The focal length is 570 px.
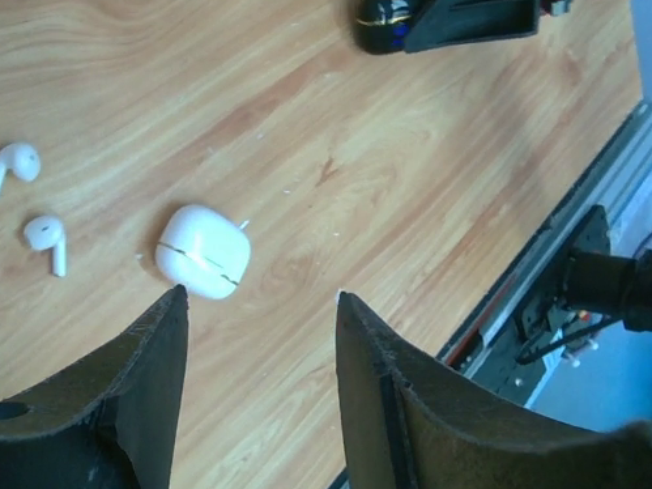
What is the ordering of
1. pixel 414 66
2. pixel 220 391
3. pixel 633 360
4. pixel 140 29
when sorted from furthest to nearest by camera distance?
pixel 633 360, pixel 414 66, pixel 220 391, pixel 140 29

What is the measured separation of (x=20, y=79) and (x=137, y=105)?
0.193 ft

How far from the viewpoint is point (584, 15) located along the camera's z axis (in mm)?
615

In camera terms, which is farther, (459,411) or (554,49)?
(554,49)

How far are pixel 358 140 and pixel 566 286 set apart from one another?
0.34 m

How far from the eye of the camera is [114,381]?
0.09 m

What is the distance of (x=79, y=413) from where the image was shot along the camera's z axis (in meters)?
0.07

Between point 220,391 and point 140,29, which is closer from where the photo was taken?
point 140,29

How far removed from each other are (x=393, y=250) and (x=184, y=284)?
7.57 inches

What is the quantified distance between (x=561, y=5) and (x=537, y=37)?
0.21 meters

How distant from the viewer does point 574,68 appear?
61.1cm

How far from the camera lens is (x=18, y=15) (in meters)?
0.24

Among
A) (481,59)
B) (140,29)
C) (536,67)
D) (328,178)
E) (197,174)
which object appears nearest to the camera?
(140,29)

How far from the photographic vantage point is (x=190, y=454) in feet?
1.09

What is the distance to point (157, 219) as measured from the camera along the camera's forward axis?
11.87 inches

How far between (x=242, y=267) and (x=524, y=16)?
0.769 ft

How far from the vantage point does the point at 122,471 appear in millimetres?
77

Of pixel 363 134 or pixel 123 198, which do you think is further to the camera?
pixel 363 134

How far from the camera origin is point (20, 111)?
0.25m

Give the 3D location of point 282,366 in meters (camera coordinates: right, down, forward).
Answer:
(-0.030, 0.081, 0.378)

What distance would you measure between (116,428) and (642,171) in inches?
32.49

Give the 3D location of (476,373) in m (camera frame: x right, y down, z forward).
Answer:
(0.138, 0.120, 0.545)

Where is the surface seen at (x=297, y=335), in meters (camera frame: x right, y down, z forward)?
(-0.021, 0.061, 0.384)
